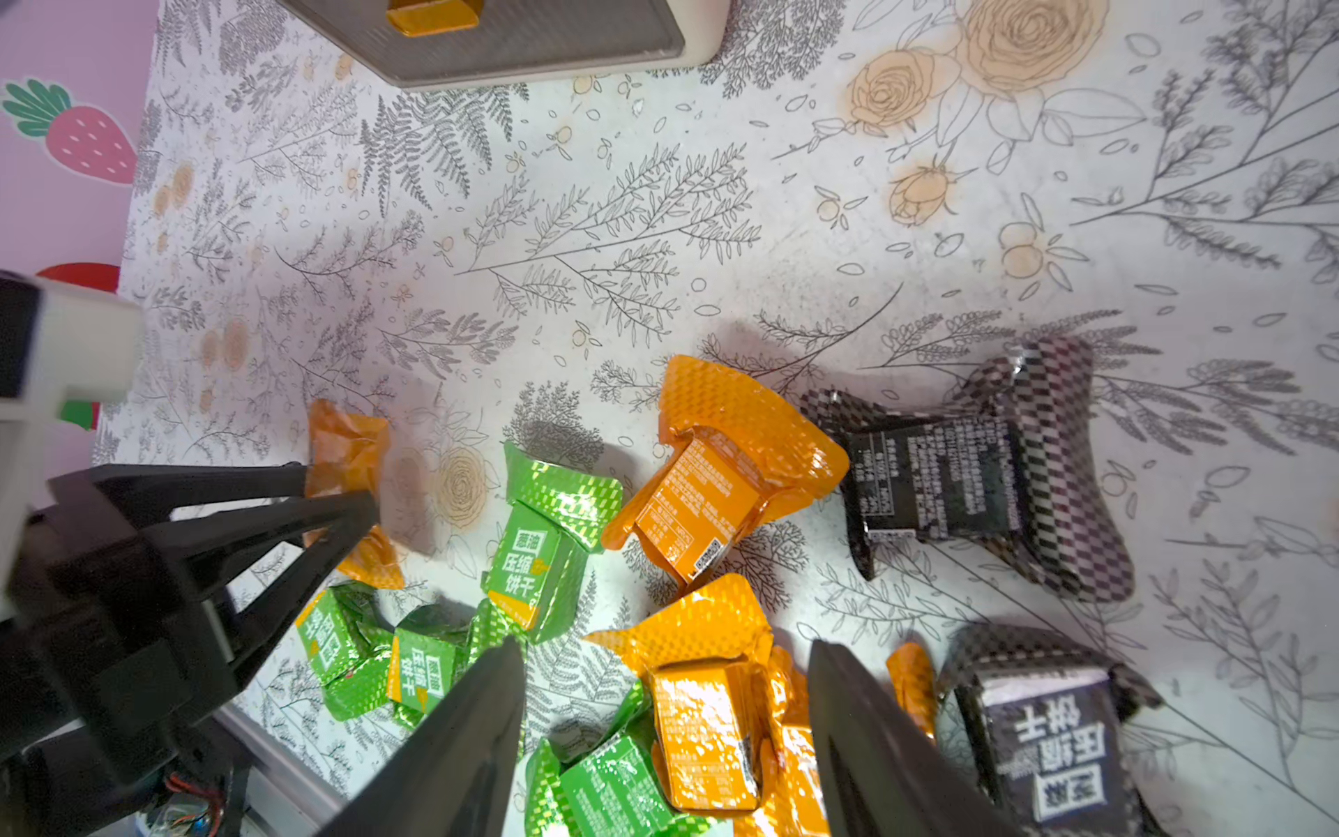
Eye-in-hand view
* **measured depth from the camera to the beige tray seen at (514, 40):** 21.3 cm.
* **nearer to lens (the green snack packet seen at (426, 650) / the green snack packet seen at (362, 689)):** The green snack packet seen at (426, 650).
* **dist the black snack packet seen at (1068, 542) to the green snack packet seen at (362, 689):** 32.5 cm.
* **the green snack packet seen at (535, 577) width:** 4.0 cm.
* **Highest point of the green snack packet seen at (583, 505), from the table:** 2.4 cm.
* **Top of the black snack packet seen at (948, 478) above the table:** 2.0 cm.
